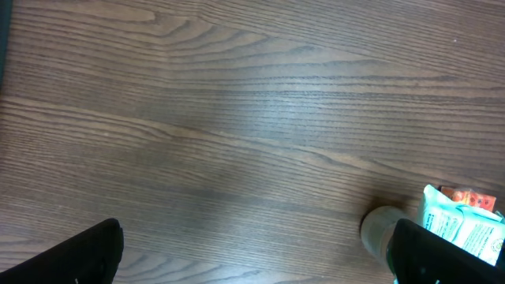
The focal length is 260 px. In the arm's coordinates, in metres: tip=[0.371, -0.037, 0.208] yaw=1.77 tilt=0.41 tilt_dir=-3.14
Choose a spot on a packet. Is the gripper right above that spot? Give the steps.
Packet: pixel (463, 224)
Spot straight below the gripper: (237, 160)
Offset right in the image ~ 0.191 m
Offset up in the image ~ -0.042 m
Image right, in the arm's axes = (cos(yaw), sin(yaw)) = (cos(1.77), sin(1.77)) = (-0.198, 0.980)
Image up, in the arm's axes = (-sin(yaw), cos(yaw)) = (-0.980, -0.198)
Move = offset right * image right + offset up * image up = 0.191 * (-0.198, 0.980) + (-0.042) * (-0.980, -0.198) = (0.003, 0.195) m
Target = tip + move = (0.371, -0.037) + (0.003, 0.195) = (0.374, 0.158) m
Length of the move = sqrt(0.003**2 + 0.195**2) = 0.195 m
Lined up (within 0.02 m)? 0.195 >= 0.02, so no
